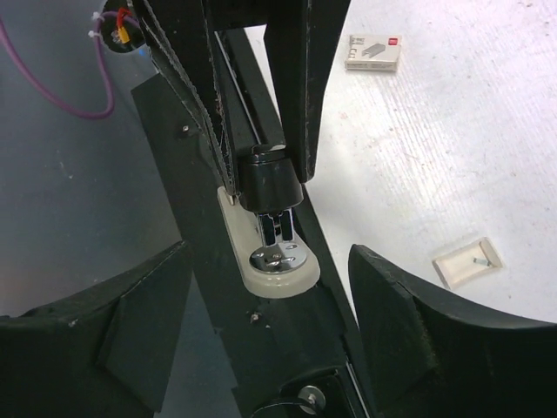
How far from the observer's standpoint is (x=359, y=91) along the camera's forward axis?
0.369 meters

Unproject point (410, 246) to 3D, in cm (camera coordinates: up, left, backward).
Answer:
(-4.0, -13.7, -35.0)

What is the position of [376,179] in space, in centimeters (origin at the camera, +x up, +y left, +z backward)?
(2.9, -10.5, -36.2)

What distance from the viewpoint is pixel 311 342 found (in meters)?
0.376

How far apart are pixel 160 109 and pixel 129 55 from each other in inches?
3.76

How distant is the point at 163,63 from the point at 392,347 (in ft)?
0.466

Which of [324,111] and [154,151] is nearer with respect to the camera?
[324,111]

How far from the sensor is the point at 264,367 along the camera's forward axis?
1.274 feet

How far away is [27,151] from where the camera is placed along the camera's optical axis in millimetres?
506

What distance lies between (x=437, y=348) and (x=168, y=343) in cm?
8.6

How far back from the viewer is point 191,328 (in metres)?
0.418

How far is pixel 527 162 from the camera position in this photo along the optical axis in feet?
1.056

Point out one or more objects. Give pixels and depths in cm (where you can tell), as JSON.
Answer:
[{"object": "purple cable", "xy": [85, 114]}, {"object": "staple box", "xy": [373, 50], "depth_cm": 35.0}, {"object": "small cream tray", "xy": [469, 261], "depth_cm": 33.2}]

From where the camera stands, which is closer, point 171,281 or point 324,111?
point 171,281

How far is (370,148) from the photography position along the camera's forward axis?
0.364 metres

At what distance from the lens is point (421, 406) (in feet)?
0.260

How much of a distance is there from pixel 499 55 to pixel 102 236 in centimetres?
50.9
